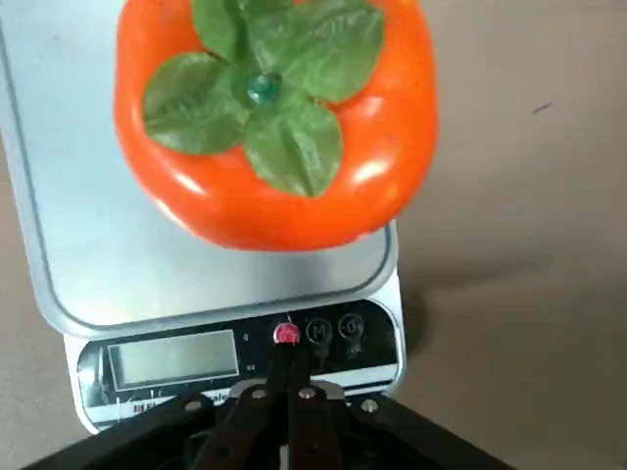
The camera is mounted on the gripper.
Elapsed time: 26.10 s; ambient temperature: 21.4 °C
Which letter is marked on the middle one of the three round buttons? The letter M
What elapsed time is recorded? The recorded elapsed time is 26.10 s.
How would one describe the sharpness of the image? Slightly soft
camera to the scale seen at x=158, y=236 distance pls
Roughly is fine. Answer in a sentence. I'd say 147 mm.
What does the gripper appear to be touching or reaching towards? The red button
